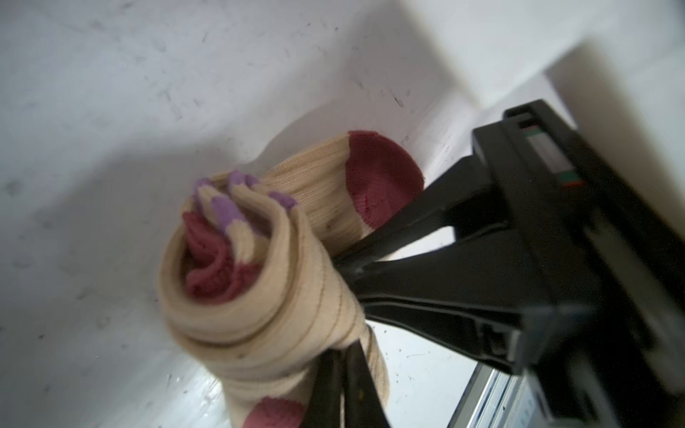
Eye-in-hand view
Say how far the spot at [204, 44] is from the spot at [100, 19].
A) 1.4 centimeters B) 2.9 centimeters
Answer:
B)
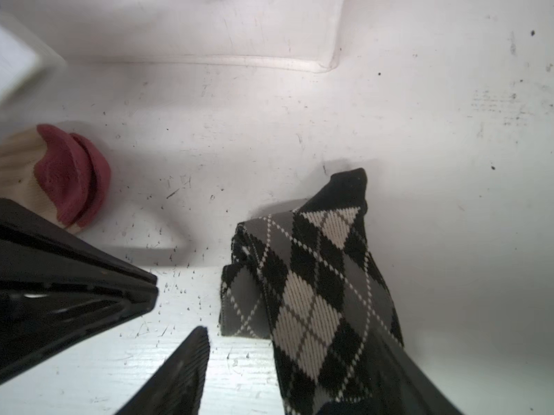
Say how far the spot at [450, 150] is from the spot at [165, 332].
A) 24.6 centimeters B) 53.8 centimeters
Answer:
A)
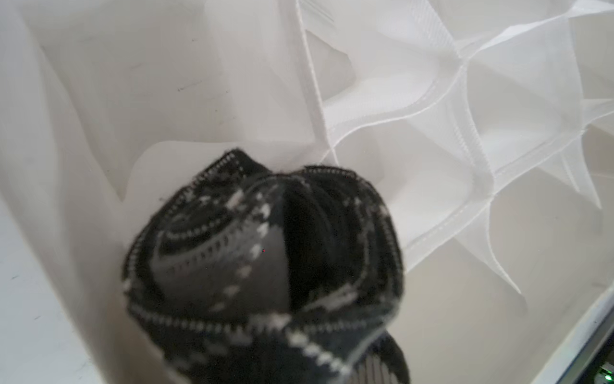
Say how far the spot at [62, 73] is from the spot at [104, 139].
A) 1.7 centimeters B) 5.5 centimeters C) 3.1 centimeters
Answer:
C)
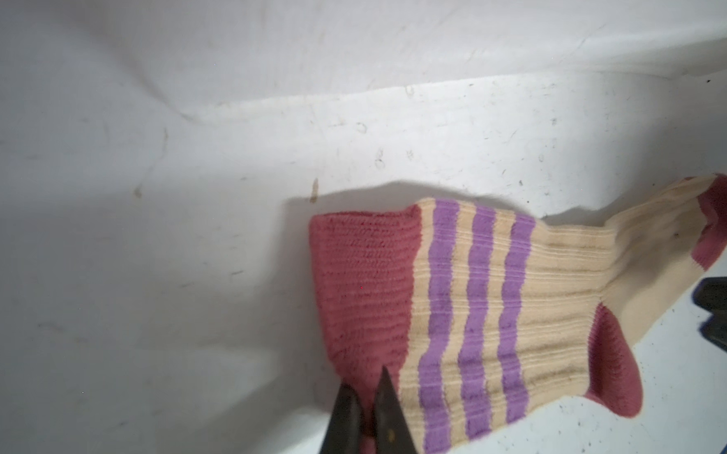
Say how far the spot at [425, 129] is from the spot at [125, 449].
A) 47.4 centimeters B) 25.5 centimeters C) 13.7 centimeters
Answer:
C)
